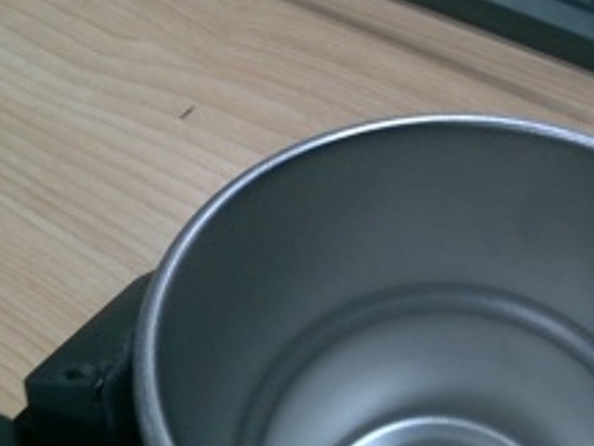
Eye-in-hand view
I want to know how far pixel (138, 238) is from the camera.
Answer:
19.5 centimetres
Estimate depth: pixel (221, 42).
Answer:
23.7 centimetres
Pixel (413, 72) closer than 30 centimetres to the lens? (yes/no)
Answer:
Yes
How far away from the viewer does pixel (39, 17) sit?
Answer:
26.1 centimetres
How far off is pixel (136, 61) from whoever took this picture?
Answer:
23.8 centimetres
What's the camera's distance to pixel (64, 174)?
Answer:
21.4 centimetres
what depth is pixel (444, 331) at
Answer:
10.4 centimetres
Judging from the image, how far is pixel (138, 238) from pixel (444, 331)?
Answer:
11.8 centimetres
